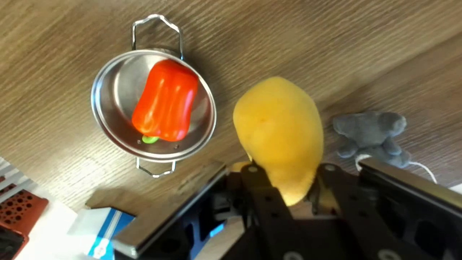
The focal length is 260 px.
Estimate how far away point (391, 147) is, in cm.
21.3
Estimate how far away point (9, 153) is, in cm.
27.5
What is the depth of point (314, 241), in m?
0.08
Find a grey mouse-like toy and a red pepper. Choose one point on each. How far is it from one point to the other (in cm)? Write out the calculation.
Grey mouse-like toy: at (371, 133), depth ≈ 21.4 cm
Red pepper: at (167, 101), depth ≈ 19.9 cm
Gap across the image ≈ 16.3 cm
Depth gap = 21.4 - 19.9 = 1.5 cm
Straight-line distance = √(gap across the image² + depth gap²) = √(16.3² + 1.5²) = 16.4 cm
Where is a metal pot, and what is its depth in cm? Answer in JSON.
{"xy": [155, 157], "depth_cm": 23.7}
